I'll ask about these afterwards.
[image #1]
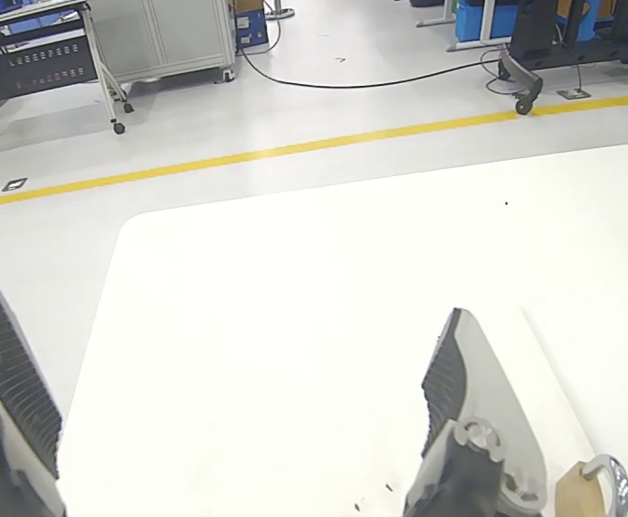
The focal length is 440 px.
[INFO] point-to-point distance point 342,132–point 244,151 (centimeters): 53
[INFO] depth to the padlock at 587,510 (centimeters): 23
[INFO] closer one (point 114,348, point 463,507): point 463,507
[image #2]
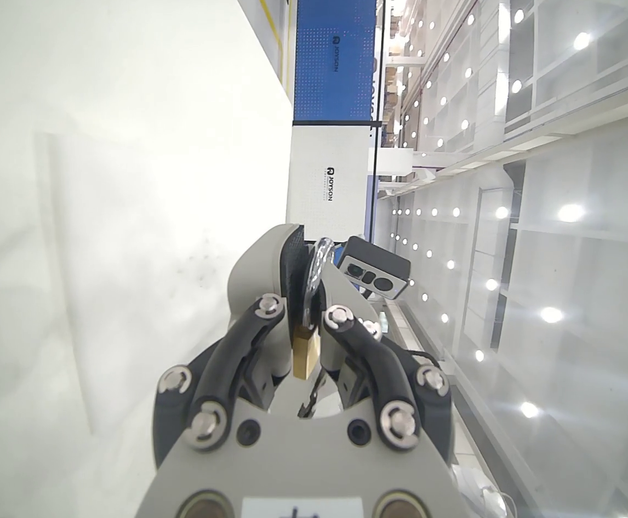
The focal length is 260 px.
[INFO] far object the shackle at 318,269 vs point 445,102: point 445,102
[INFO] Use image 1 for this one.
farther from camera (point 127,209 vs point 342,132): point 342,132
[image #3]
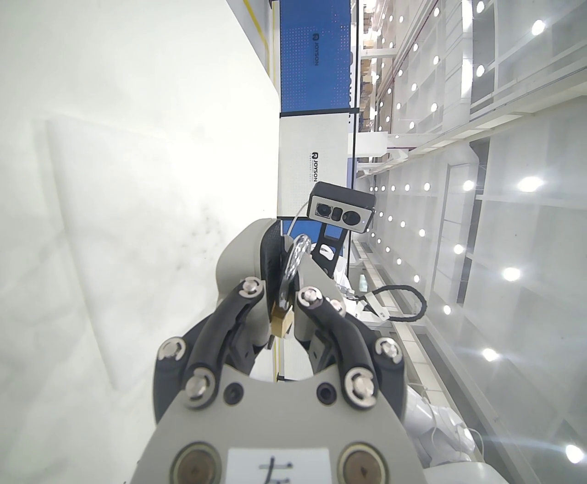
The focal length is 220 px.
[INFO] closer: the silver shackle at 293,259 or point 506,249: silver shackle at 293,259
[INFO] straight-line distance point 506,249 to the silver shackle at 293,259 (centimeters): 481
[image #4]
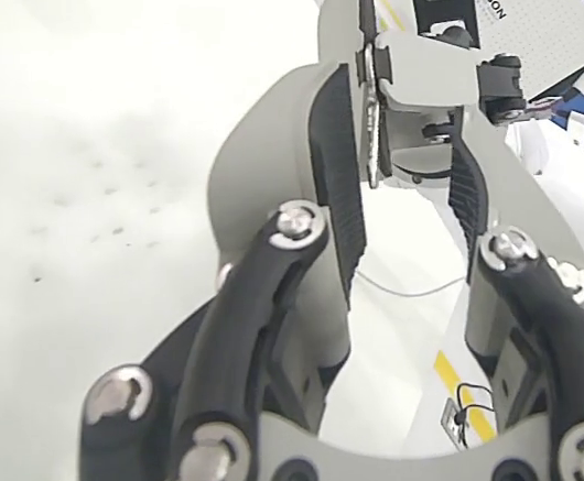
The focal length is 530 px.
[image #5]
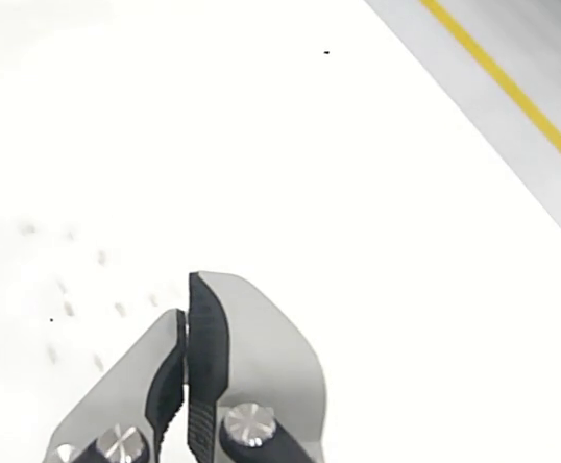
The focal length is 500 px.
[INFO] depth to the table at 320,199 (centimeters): 32
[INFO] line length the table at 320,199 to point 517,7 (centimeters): 265
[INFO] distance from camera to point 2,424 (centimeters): 18
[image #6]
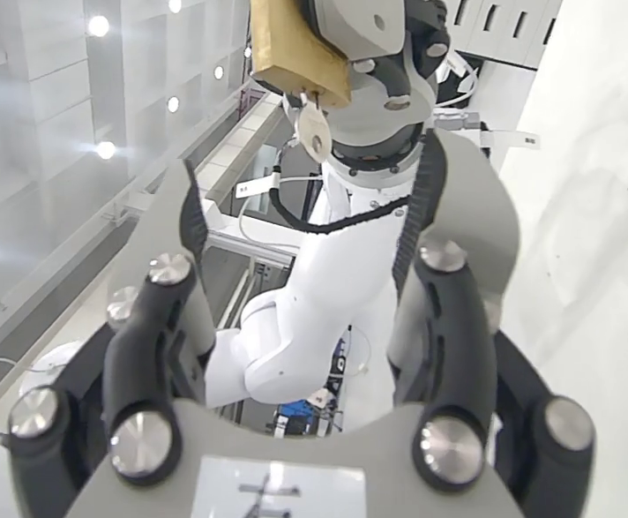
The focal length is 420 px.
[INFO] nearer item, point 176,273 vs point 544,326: point 176,273
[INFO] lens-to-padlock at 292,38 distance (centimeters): 11
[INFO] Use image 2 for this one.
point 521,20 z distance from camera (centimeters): 346
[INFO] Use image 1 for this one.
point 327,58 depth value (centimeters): 334
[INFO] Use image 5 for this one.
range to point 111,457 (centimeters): 7
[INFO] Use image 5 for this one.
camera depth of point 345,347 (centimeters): 27
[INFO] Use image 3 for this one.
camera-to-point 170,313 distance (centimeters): 23
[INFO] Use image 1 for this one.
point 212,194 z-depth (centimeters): 199
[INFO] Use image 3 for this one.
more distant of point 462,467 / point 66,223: point 462,467
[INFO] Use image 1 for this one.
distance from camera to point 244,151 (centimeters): 232
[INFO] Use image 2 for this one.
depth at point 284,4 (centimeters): 265
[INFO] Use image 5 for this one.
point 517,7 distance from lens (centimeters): 259
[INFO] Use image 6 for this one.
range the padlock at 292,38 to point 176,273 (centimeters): 7
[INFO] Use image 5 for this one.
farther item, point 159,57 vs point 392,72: point 392,72
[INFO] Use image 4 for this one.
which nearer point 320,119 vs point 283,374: point 283,374
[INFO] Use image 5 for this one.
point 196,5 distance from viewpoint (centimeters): 38
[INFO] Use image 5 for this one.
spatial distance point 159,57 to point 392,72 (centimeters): 18
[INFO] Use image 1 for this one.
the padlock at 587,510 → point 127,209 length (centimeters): 201
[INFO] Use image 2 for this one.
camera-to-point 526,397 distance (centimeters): 381
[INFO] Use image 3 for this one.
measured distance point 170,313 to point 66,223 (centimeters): 14
